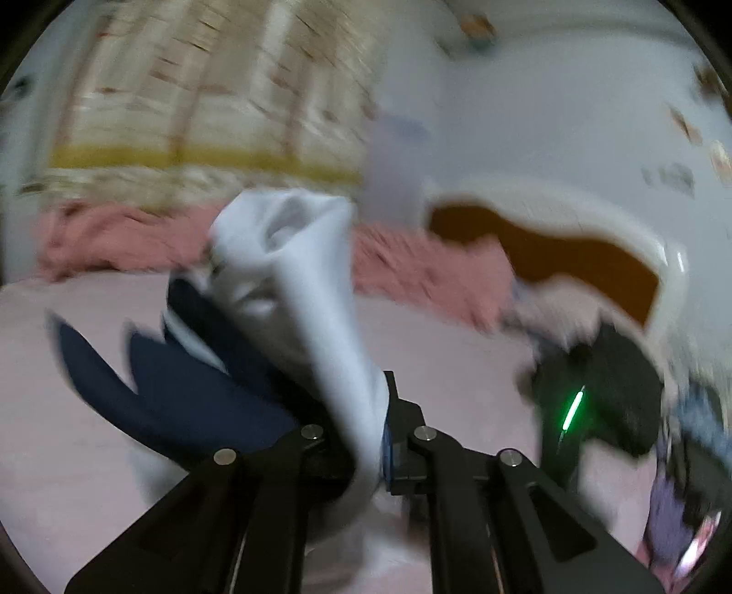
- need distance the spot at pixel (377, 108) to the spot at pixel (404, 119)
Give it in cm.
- Looks like 19.5 cm.
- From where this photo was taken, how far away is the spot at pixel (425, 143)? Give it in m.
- Roughly 1.471 m.
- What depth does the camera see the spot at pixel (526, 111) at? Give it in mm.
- I'd estimate 1008 mm.
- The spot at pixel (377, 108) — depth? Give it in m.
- It's about 1.227 m away.
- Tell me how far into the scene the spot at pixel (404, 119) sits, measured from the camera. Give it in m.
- Its depth is about 1.335 m.
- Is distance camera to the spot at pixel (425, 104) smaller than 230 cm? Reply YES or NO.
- YES
